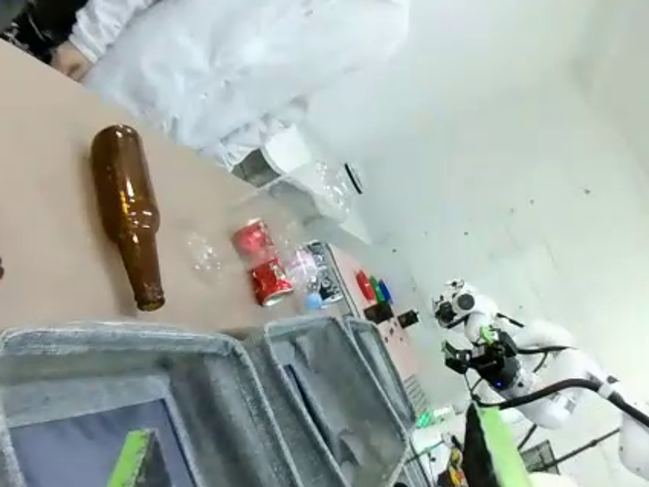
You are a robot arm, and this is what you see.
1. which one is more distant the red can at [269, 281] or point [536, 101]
Point [536, 101].
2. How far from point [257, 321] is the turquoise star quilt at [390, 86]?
This image doesn't seem to have a turquoise star quilt in it.
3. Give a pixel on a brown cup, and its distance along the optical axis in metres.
No brown cup in view, so I can't say.
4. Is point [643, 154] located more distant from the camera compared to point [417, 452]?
Yep.
